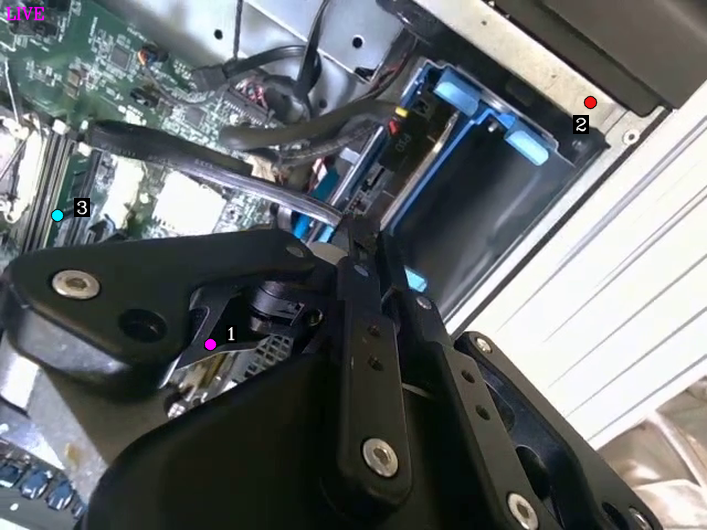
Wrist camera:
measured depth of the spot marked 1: 95 mm
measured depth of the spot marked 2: 139 mm
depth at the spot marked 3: 318 mm
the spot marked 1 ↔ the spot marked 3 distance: 295 mm
